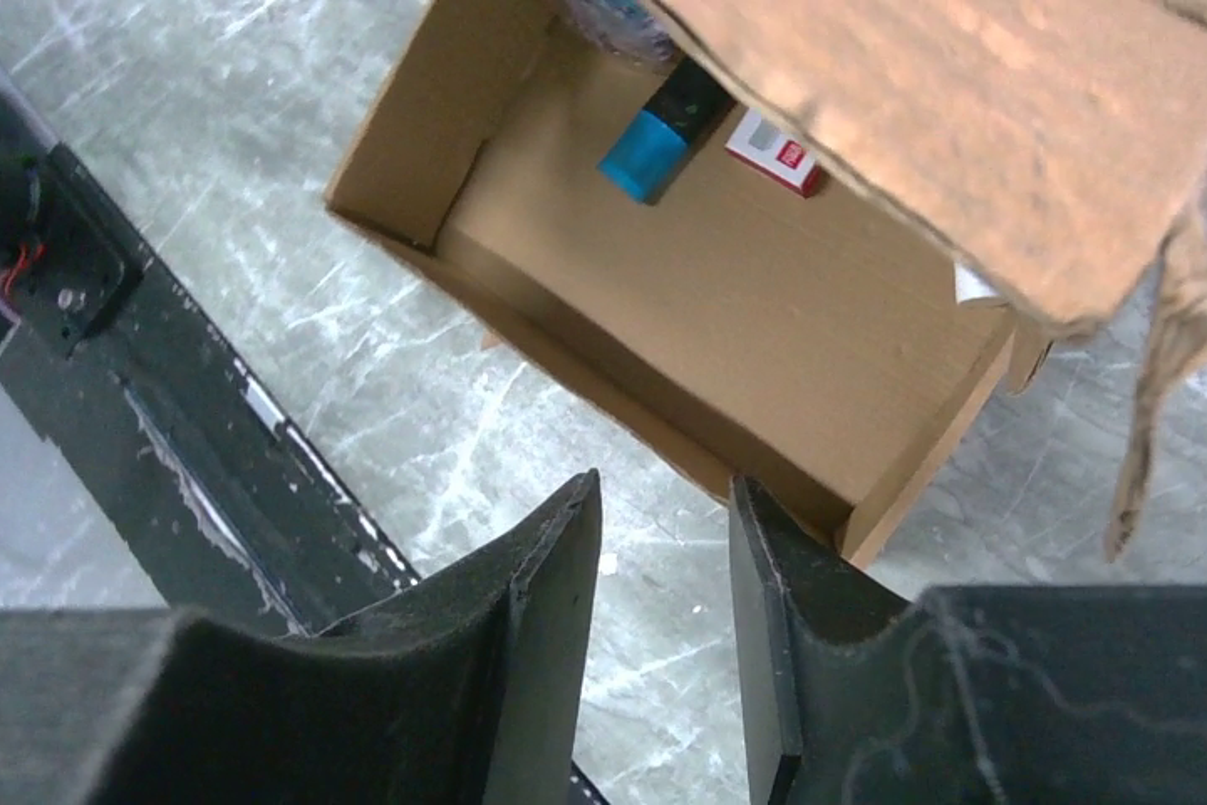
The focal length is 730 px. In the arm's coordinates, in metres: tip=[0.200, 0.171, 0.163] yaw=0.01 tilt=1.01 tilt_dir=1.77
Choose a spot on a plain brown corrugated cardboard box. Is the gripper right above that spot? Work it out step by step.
Plain brown corrugated cardboard box: pixel (741, 311)
Going straight down, the gripper lands at: (794, 487)
Error right in the picture ≈ -0.020 m
Error up in the picture ≈ 0.074 m
Picture right, in the arm's axes = (cos(yaw), sin(yaw)) = (cos(0.01), sin(0.01)) = (1.000, 0.010)
Picture up, in the arm's axes = (-sin(yaw), cos(yaw)) = (-0.010, 1.000)
Move = error right × picture right + error up × picture up = -0.020 × (1.000, 0.010) + 0.074 × (-0.010, 1.000) = (-0.021, 0.074) m
New position = tip + move = (0.200, 0.171) + (-0.021, 0.074) = (0.179, 0.245) m
Distance to move = √((-0.021)² + 0.074²) = 0.077 m
Lined up (within 0.02 m)? 0.077 ≥ 0.02, so no
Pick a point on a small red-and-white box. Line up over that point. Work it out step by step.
Small red-and-white box: pixel (756, 143)
Going straight down, the gripper lands at: (794, 487)
Error right in the picture ≈ -0.010 m
Error up in the picture ≈ 0.141 m
Picture right, in the arm's axes = (cos(yaw), sin(yaw)) = (cos(0.01), sin(0.01)) = (1.000, 0.010)
Picture up, in the arm's axes = (-sin(yaw), cos(yaw)) = (-0.010, 1.000)
Move = error right × picture right + error up × picture up = -0.010 × (1.000, 0.010) + 0.141 × (-0.010, 1.000) = (-0.011, 0.141) m
New position = tip + move = (0.200, 0.171) + (-0.011, 0.141) = (0.189, 0.312) m
Distance to move = √((-0.011)² + 0.141²) = 0.141 m
Lined up before moving (within 0.02 m)? 0.141 ≥ 0.02, so no
